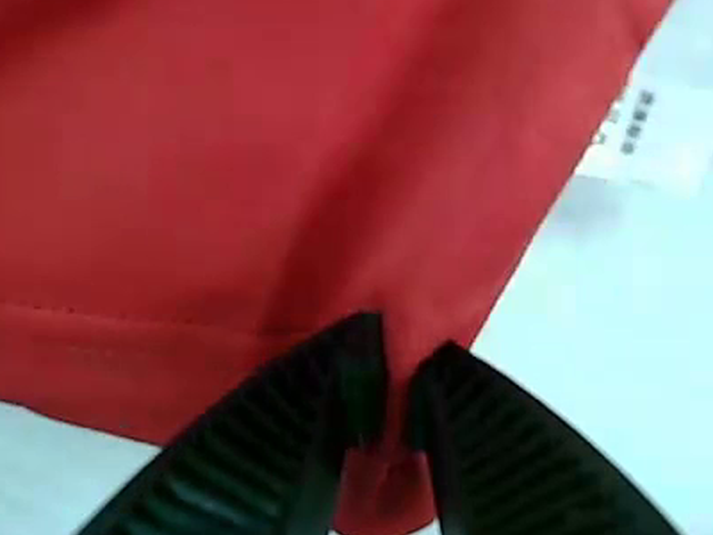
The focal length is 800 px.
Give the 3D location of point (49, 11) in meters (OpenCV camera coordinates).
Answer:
(-0.044, -0.037, 0.119)

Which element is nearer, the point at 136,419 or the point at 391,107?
the point at 391,107

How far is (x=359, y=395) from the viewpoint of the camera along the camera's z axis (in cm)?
12.2

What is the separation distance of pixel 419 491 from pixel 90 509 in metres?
0.073

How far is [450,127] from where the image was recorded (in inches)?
4.93

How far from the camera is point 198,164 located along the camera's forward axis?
0.132 metres

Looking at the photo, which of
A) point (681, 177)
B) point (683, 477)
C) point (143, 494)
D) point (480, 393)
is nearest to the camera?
point (143, 494)

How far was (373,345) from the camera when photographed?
128 millimetres

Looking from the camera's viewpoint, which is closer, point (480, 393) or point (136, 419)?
point (480, 393)

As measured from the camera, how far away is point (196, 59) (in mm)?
124

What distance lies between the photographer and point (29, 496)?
172mm

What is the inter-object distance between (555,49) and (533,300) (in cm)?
5.0

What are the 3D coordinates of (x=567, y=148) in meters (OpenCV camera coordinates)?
(0.035, -0.019, 0.129)

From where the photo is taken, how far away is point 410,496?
14.5 centimetres

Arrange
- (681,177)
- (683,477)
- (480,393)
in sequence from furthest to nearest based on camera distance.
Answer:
1. (683,477)
2. (681,177)
3. (480,393)

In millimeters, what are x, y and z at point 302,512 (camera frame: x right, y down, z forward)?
(-6, 29, 97)

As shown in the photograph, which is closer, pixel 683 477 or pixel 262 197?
pixel 262 197

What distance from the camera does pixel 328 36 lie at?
12.2 cm

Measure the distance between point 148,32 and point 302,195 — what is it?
3.4cm

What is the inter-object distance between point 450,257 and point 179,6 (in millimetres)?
57

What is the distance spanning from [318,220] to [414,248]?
1.7 centimetres

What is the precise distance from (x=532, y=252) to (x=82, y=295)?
79 mm

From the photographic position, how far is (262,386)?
116 mm
